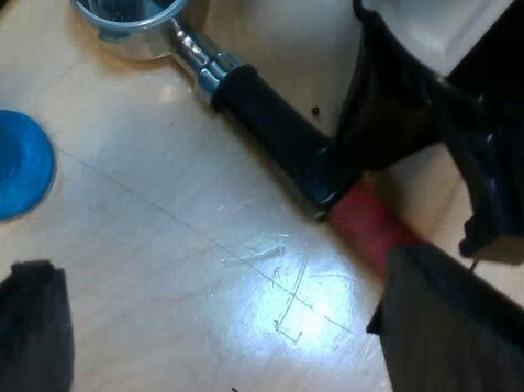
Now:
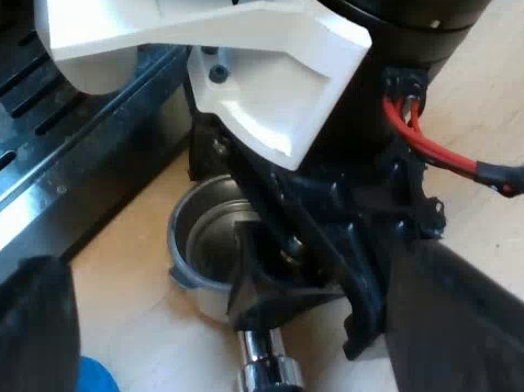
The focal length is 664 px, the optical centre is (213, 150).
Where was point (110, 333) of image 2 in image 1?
[33, 91]
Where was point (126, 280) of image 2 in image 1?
[41, 43]
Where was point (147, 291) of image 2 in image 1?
[63, 51]
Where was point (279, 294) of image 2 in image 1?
moved
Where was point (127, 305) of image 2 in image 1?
[46, 65]
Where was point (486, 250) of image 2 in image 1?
out of view
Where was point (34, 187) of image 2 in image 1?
out of view
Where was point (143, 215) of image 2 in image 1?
out of view
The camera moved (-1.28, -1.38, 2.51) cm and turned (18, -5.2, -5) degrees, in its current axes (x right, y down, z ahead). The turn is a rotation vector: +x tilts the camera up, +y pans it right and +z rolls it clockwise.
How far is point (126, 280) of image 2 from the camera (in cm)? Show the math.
Match in image 1: (41, 43)
Lens distortion: small
With the camera's turn undone = (41, 43) rotated by (-18, 5.2, 5) degrees = (106, 242)
Disparity in y = 242 - 280 = -38 px
Pixels from centre = 242 - 150 = 92 px
Depth = (focal length · move down - pixels from centre · move ahead) / disparity = (664 · (-1.38) - 92 · 2.51) / (-38) = (-916.32 - 230.92) / (-38) = -1147.24 / (-38) = 30.2 cm
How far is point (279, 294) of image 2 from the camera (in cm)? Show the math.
Match in image 1: it moved, so can't triangulate
Depth by eye ≈ 20.7 cm
